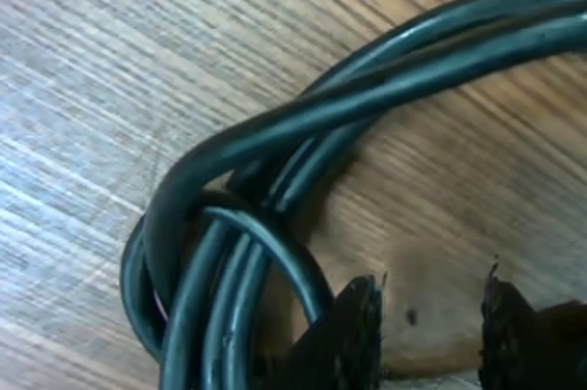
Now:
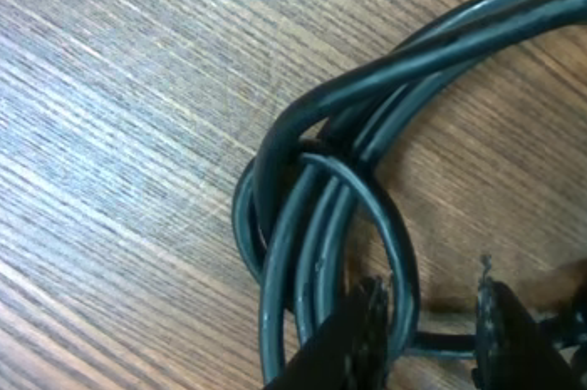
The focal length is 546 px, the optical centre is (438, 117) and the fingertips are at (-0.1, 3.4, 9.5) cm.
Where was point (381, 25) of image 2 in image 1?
[281, 57]
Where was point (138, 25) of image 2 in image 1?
out of view
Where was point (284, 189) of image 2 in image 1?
[184, 250]
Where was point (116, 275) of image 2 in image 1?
out of view
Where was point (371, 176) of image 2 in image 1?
[287, 231]
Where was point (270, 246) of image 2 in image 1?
[172, 318]
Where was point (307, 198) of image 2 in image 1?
[215, 260]
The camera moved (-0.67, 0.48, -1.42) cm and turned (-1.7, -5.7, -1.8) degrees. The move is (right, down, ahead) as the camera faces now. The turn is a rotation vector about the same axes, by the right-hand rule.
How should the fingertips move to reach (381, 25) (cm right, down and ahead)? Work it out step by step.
Same point in image 1: (281, 57)
Lens distortion: small
Without the rotation = (281, 57) rotated by (1.7, 5.7, 1.8) degrees = (340, 38)
Disparity in x = 340 - 381 = -41 px
Pixels from centre = 340 - 438 = -98 px
Depth = (focal length · move right - pixels from centre · move ahead) / disparity = (546 · (-0.67) - (-98) · (-1.42)) / (-41) = (-365.82 - 139.16) / (-41) = -504.98 / (-41) = 12.3 cm
Right of the camera = (x - centre x) · depth / focal length = (381 - 438) · 12.3 / 546 = -1.3 cm
Down from the camera = (y - centre y) · depth / focal length = (25 - 117) · 12.3 / 546 = -2.1 cm
Offset = (right, down, depth) - fingertips = (-1.3, -2.1, 12.3) - (-0.1, 3.4, 9.5) = (-1.2, -5.5, 2.8) cm
Between the fingers? no
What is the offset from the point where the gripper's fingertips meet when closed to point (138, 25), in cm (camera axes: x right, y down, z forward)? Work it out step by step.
Same point in image 1: out of view, so can't triangulate
Depth ≈ 12.5 cm
Right of the camera = (x - centre x) · depth / focal length = (138 - 438) · 12.5 / 546 = -6.9 cm
Down from the camera = (y - centre y) · depth / focal length = (25 - 117) · 12.5 / 546 = -2.1 cm
Offset = (right, down, depth) - fingertips = (-6.9, -2.1, 12.5) - (-0.1, 3.4, 9.5) = (-6.8, -5.5, 3.0) cm
Between the fingers? no
